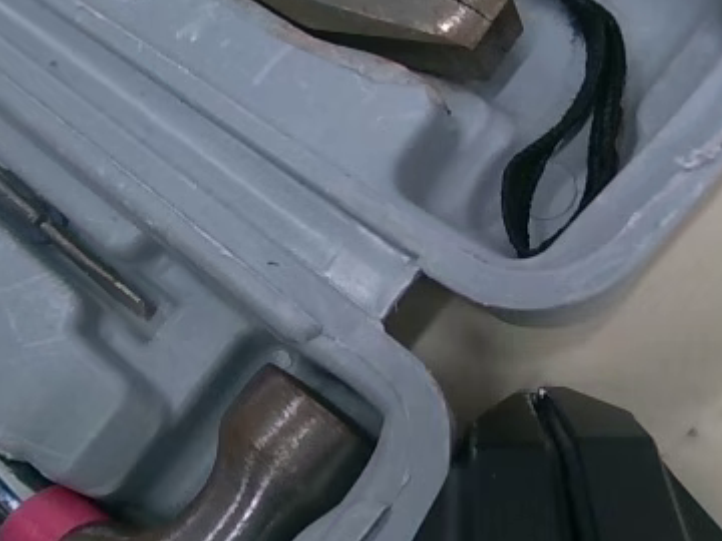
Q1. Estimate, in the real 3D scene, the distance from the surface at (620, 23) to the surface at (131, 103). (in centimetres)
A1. Estimated: 6.6 centimetres.

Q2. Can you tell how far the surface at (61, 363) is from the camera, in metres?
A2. I'd say 0.107 metres.

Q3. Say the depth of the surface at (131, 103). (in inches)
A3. The surface at (131, 103) sits about 4.5 inches away.

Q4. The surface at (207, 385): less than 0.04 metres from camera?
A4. No.

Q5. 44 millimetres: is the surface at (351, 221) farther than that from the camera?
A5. Yes.

